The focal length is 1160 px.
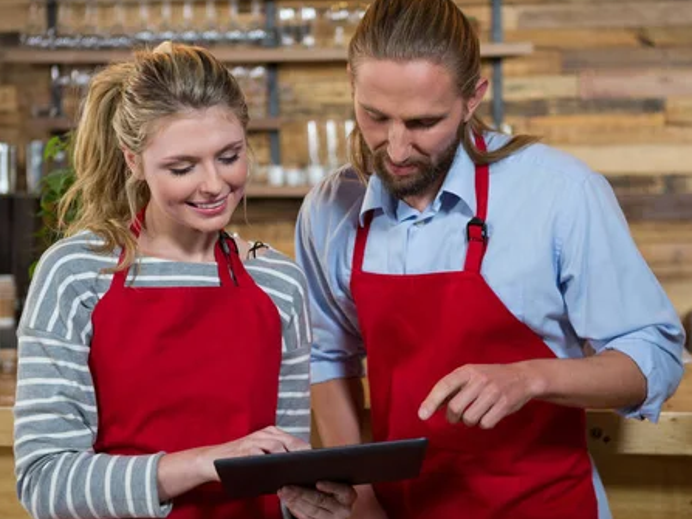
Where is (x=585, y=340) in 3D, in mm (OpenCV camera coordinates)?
(356, 119, 1712)

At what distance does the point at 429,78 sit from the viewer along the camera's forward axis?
1609 millimetres

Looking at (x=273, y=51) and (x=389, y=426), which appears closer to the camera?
(x=389, y=426)

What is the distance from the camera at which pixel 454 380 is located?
1382mm

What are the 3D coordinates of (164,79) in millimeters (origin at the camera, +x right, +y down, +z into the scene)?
(-236, -234, 1521)

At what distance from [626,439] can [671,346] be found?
39 centimetres

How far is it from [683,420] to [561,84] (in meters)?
2.93

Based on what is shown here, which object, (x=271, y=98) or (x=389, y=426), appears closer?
(x=389, y=426)

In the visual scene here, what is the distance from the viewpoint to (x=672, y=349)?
1609 millimetres

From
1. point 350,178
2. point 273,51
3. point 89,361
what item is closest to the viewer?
point 89,361

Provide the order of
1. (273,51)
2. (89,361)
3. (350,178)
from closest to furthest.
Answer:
(89,361)
(350,178)
(273,51)

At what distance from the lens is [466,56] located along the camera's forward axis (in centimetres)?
166

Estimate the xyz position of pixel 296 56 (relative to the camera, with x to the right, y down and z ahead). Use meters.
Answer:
(-0.19, -0.79, 4.55)

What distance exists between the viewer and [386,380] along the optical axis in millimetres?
1729

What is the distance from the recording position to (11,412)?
1.96m

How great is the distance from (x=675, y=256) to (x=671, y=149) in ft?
1.42

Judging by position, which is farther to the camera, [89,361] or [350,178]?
[350,178]

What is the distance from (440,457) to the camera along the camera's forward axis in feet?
5.57

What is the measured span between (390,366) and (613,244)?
371mm

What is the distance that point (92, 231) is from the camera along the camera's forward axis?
5.11ft

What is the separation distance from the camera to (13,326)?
359 cm

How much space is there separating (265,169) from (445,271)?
3.02 m

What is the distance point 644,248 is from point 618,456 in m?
2.75
